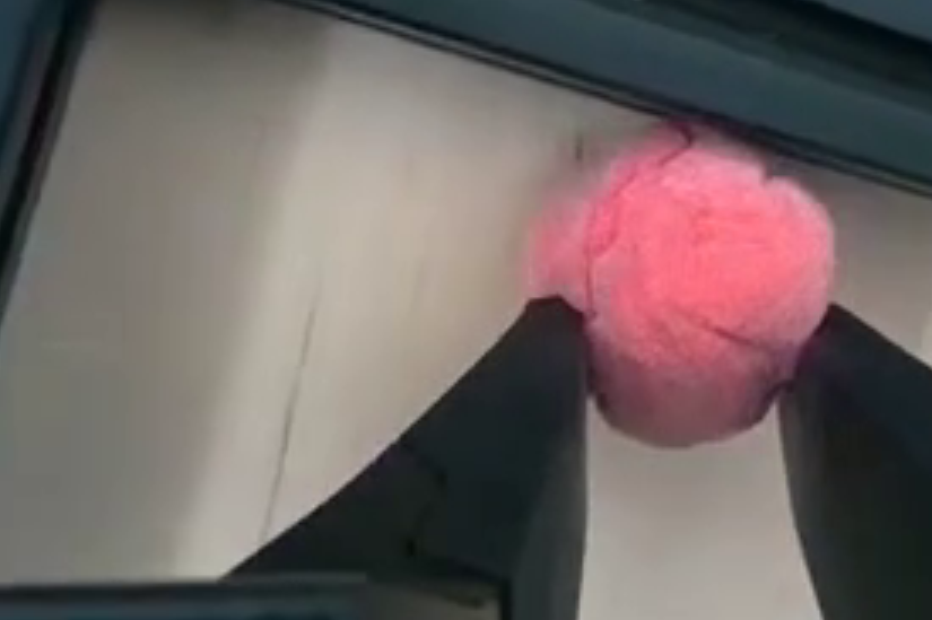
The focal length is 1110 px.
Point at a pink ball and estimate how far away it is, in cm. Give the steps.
Position in the image: (689, 242)
Edge pixels: (612, 159), (772, 398)
Size in pixels = sqrt((772 - 612)^2 + (398 - 159)^2) = 288 px
Physical size ≈ 2.7 cm
Distance from the camera = focal length * physical size / size in pixels = 1110 * 2.7 / 288 = 10.4 cm
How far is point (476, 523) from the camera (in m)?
0.063
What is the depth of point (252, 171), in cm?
11.5
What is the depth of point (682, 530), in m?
0.129
